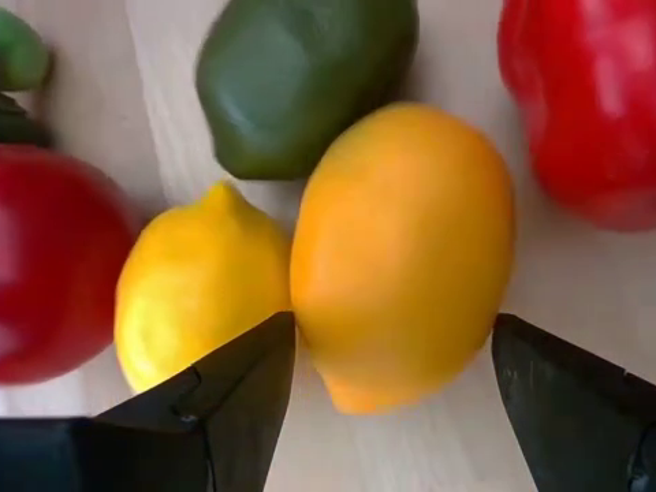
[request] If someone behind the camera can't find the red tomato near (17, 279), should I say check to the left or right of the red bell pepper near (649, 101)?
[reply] left
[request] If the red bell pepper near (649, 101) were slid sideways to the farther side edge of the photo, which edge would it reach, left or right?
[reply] left
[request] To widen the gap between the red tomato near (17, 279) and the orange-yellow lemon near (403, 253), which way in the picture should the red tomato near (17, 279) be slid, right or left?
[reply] left
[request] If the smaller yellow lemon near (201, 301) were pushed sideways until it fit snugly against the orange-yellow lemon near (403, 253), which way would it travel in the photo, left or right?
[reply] right
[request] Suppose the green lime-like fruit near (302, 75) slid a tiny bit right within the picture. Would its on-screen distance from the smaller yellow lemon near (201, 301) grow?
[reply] yes
